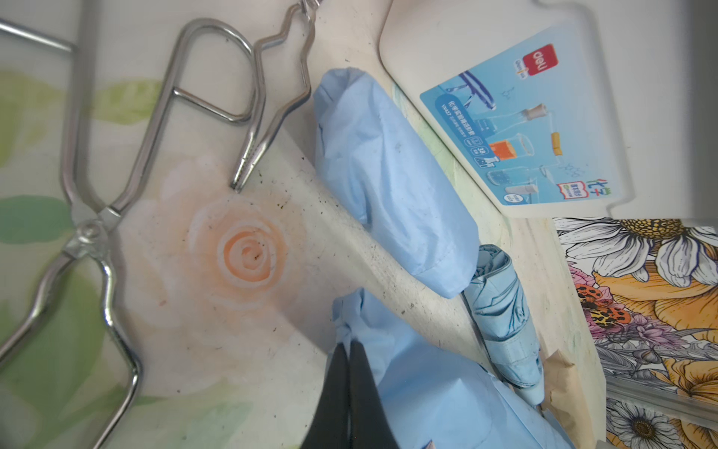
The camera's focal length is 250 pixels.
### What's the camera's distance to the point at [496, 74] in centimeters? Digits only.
17.2

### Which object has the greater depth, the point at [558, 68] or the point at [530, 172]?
point at [530, 172]

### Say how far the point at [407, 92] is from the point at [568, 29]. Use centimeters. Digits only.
10.5

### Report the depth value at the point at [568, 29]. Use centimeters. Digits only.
13.7

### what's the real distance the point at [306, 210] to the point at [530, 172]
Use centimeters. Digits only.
21.8

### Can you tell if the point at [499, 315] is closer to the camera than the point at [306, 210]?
no

